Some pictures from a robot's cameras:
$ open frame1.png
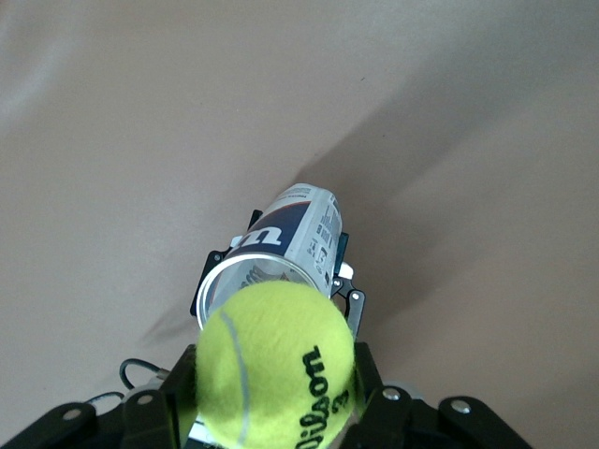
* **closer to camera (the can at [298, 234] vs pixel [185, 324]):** The can at [298, 234]
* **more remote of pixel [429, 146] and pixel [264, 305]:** Pixel [429, 146]
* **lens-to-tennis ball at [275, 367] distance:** 12.1 cm
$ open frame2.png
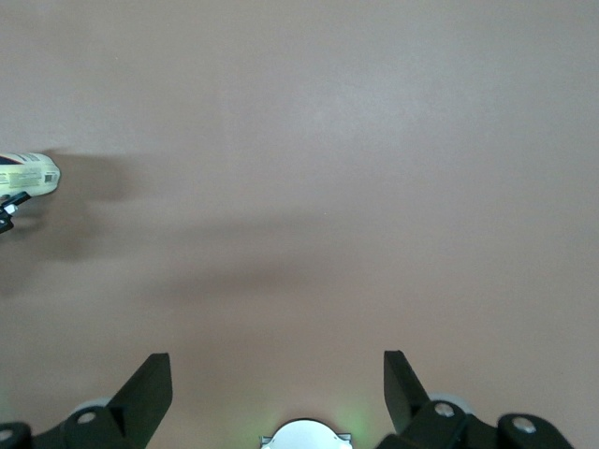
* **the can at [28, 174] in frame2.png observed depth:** 58.5 cm
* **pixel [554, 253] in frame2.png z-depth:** 64.5 cm
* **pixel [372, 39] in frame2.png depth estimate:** 58.6 cm
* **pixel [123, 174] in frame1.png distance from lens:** 40.3 cm
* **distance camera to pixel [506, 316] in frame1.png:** 41.4 cm
